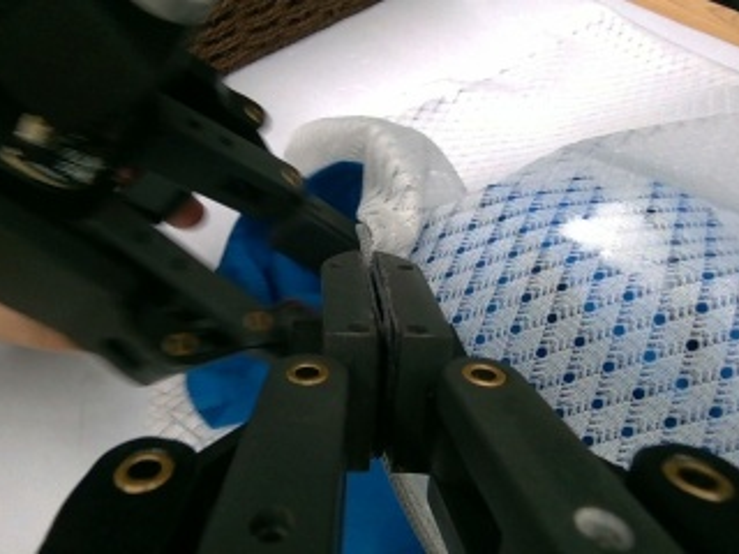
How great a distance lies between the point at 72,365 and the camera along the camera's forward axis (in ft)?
0.640

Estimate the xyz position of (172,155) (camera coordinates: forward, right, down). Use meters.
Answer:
(0.138, -0.056, -0.035)

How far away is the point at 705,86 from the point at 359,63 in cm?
18.7

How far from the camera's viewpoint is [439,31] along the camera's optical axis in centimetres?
31.6

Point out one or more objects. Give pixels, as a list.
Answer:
- mesh bag [643, 287]

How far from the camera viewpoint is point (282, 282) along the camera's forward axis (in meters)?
0.171

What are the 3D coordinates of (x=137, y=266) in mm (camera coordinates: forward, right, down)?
(106, -51, -2)

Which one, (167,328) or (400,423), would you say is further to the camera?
(167,328)

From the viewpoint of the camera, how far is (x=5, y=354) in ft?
0.650

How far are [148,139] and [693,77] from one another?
0.289 metres

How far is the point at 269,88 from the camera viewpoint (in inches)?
11.35

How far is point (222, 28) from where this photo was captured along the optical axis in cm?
27.2

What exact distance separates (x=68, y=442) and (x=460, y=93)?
25.2 cm

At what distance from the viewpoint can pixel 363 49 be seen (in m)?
0.307

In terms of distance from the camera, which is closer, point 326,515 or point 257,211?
point 326,515

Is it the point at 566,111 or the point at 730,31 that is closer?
the point at 566,111

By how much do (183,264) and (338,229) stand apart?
5.9 centimetres

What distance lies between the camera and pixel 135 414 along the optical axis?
0.184 meters
